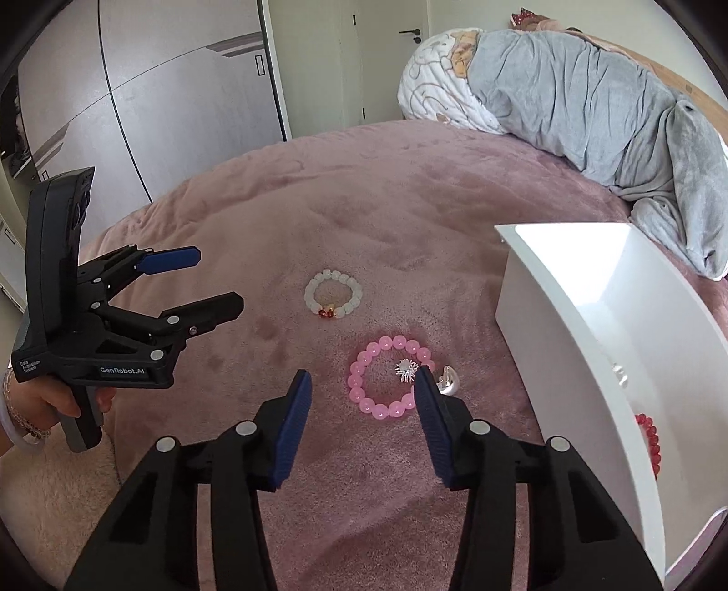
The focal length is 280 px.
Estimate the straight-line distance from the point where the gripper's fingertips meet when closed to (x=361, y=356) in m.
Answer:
0.11

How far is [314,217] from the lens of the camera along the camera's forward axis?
380 millimetres

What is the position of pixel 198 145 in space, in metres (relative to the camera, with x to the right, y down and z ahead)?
(-0.946, -0.900, 1.215)

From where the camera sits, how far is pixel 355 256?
1.067 feet

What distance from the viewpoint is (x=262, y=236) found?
0.36 m

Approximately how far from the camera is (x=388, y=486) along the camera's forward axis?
160 mm

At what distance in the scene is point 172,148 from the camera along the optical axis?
3.709 ft

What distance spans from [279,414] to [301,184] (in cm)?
44.6

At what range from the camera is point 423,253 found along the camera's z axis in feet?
1.07

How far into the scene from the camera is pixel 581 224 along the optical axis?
185 millimetres

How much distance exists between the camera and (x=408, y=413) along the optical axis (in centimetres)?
19.8

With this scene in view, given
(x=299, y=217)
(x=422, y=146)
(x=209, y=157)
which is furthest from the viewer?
(x=209, y=157)

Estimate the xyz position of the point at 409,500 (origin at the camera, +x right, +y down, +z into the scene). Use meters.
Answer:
(0.031, 0.132, 0.151)

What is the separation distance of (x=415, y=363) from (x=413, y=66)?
908 millimetres

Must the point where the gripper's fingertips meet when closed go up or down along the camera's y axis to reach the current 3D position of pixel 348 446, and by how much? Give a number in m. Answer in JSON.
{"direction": "down", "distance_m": 0.067}

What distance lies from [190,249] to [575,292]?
1.266 ft

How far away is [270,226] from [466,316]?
283 millimetres

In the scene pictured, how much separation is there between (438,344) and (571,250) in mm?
154

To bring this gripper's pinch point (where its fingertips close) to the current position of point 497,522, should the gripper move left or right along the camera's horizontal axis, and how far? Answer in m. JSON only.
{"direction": "right", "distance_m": 0.028}

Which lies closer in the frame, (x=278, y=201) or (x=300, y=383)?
(x=300, y=383)

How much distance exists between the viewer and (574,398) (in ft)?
0.40

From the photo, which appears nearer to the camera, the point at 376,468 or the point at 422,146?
the point at 376,468

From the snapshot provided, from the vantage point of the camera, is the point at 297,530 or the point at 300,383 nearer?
the point at 300,383

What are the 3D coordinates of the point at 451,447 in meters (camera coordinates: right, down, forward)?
(0.025, 0.042, 0.071)

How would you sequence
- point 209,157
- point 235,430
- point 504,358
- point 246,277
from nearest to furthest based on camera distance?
point 235,430
point 504,358
point 246,277
point 209,157

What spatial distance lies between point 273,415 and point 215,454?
1.04 inches

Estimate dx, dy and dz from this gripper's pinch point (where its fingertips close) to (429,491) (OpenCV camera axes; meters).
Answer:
(0.044, 0.091, 0.025)
